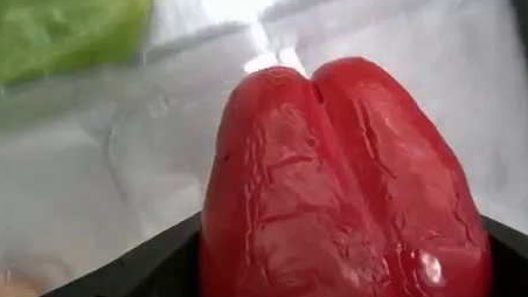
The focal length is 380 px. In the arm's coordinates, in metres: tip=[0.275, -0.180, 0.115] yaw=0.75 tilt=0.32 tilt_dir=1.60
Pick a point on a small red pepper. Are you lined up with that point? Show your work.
Small red pepper: at (344, 213)
Where the gripper would land: (335, 228)
Gap right in the image ≈ -0.008 m, ignoring height (the point only appears right of the landing spot because of the viewpoint)
Gap up in the image ≈ 0.013 m
Image right, in the arm's axes = (cos(yaw), sin(yaw)) = (cos(0.75), sin(0.75)) = (0.732, 0.682)
Image up, in the arm's axes = (-sin(yaw), cos(yaw)) = (-0.682, 0.732)
Move = gap right * image right + gap up * image up = -0.008 * (0.732, 0.682) + 0.013 * (-0.682, 0.732) = (-0.015, 0.004) m
Goal = tip + move = (0.275, -0.180) + (-0.015, 0.004) = (0.260, -0.176) m
Length of the move = sqrt((-0.015)^2 + 0.004^2) = 0.016 m
Lined up (within 0.02 m)? 0.016 < 0.02, so yes
